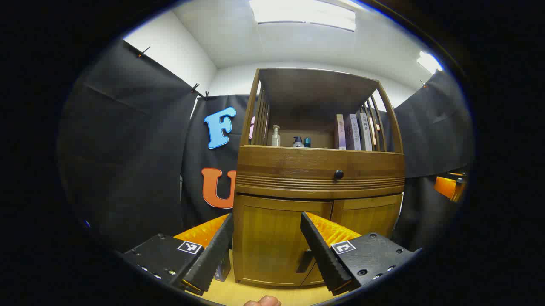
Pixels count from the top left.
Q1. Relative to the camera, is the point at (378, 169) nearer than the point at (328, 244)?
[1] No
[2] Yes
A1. 1

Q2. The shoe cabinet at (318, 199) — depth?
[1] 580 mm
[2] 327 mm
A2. 2

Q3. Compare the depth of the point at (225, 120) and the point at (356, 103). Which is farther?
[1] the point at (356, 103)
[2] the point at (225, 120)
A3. 2

